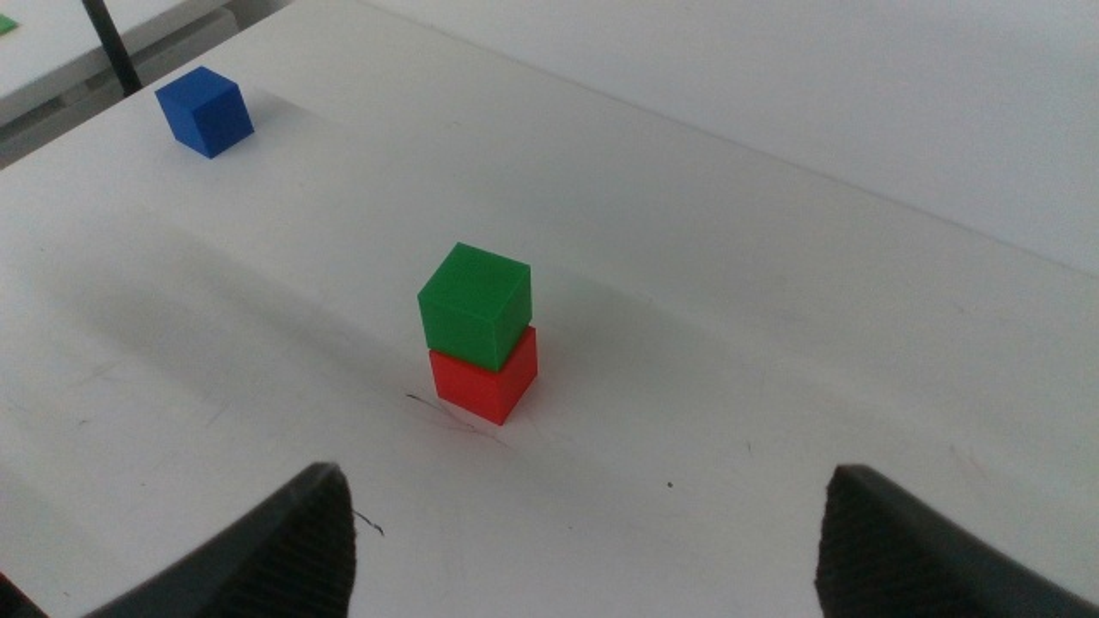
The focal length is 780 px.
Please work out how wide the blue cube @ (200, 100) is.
6.9cm
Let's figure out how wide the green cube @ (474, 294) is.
6.9cm
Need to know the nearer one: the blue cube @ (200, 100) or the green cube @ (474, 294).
The green cube
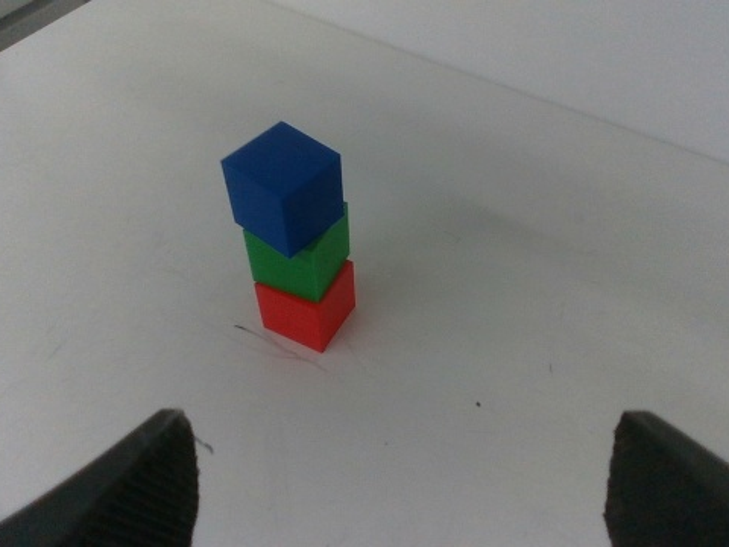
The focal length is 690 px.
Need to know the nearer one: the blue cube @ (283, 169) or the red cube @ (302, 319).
The blue cube
